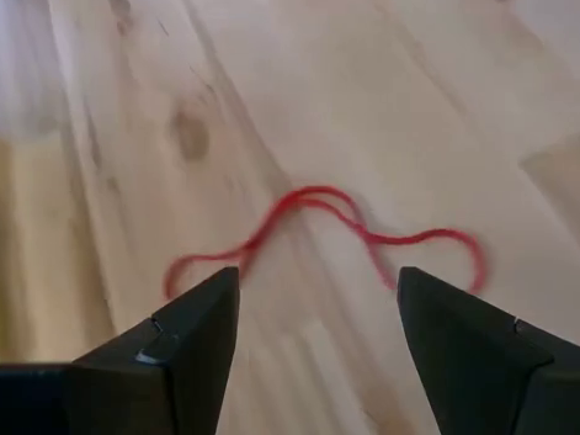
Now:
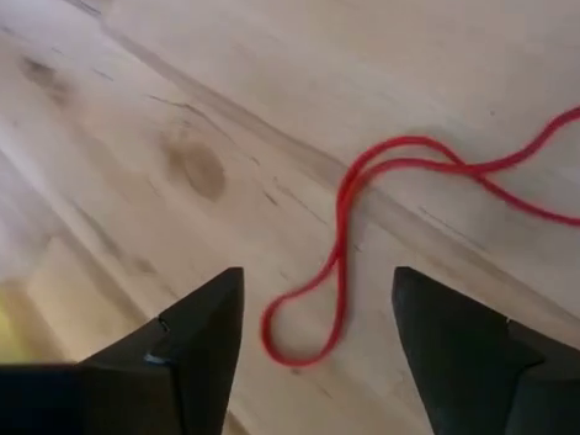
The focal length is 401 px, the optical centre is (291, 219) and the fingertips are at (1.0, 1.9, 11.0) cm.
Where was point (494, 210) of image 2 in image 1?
[365, 269]
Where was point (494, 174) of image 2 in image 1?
[379, 246]
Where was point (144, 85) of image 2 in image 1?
[189, 55]
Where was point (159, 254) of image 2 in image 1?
[129, 182]
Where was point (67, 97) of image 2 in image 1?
[128, 31]
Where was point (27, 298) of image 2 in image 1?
[8, 162]
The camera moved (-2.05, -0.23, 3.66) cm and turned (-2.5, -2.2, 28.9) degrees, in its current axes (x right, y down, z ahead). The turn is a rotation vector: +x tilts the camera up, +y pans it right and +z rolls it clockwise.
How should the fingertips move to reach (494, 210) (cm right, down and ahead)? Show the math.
Match in image 1: (365, 269)
Lens distortion: small
Corrected for the turn = (365, 269) rotated by (2.5, 2.2, -28.9) degrees = (391, 206)
Disparity in x = 391 − 494 = -103 px
Pixels from centre = 391 − 291 = 100 px
Depth = (focal length × move right − pixels from centre × move ahead) / disparity = (401 × (-2.05) − 100 × 3.66) / (-103) = (-822.05 − 366) / (-103) = -1188.05 / (-103) = 11.5 cm
Right of the camera = (x − centre x) × depth / focal length = (494 − 291) × 11.5 / 401 = 5.8 cm
Down from the camera = (y − centre y) × depth / focal length = (210 − 219) × 11.5 / 401 = -0.3 cm
Offset = (right, down, depth) − fingertips = (5.8, -0.3, 11.5) − (1.0, 1.9, 11.0) = (4.8, -2.2, 0.5) cm
Between the fingers? no
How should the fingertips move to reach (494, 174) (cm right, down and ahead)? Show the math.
Match in image 1: (379, 246)
Lens distortion: small
Corrected for the turn = (379, 246) rotated by (2.5, 2.2, -28.9) degrees = (392, 179)
Disparity in x = 392 − 494 = -102 px
Pixels from centre = 392 − 291 = 101 px
Depth = (focal length × move right − pixels from centre × move ahead) / disparity = (401 × (-2.05) − 101 × 3.66) / (-102) = (-822.05 − 369.66) / (-102) = -1191.71 / (-102) = 11.7 cm
Right of the camera = (x − centre x) × depth / focal length = (494 − 291) × 11.7 / 401 = 5.9 cm
Down from the camera = (y − centre y) × depth / focal length = (174 − 219) × 11.7 / 401 = -1.3 cm
Offset = (right, down, depth) − fingertips = (5.9, -1.3, 11.7) − (1.0, 1.9, 11.0) = (4.9, -3.2, 0.7) cm
Between the fingers? no
